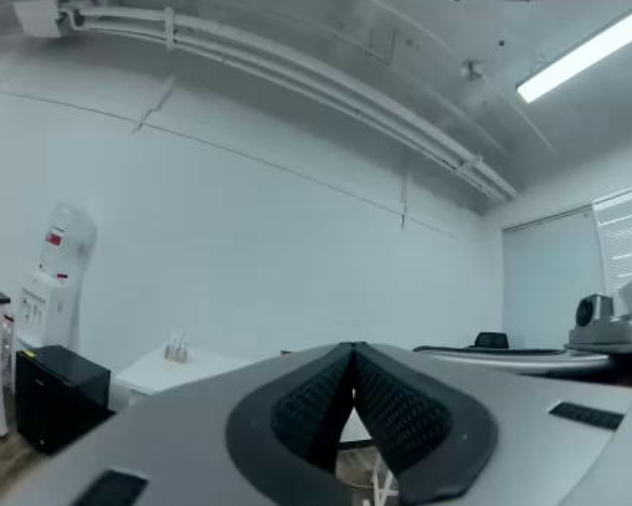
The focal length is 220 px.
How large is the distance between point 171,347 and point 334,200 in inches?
59.37

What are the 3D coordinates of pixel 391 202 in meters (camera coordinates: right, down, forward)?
(0.721, -0.487, 2.006)

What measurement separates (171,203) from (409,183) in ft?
7.082

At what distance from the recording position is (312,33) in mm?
1601

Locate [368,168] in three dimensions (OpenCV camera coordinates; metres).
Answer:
(0.495, -0.825, 2.018)

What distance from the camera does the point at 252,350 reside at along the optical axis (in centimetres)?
147.9

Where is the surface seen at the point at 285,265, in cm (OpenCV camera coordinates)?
(-22.1, 9.2, 163.8)

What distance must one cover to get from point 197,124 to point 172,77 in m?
0.604

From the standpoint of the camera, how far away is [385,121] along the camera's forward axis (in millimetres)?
1608

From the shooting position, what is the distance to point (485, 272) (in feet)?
7.365

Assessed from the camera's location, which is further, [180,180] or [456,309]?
[456,309]

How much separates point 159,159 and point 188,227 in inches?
23.17

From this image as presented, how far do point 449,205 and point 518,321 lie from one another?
1551mm

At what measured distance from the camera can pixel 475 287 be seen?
2.219 m

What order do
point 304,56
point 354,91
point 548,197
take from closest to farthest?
1. point 304,56
2. point 354,91
3. point 548,197

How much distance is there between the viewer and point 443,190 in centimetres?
231.9

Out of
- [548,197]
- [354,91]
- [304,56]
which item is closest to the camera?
[304,56]

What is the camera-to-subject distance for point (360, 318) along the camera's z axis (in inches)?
68.58

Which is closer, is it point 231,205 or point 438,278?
point 231,205

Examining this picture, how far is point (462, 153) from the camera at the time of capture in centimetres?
168.4

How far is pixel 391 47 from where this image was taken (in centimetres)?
164.9

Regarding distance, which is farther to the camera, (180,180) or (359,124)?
(359,124)

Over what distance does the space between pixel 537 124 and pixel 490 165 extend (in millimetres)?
874
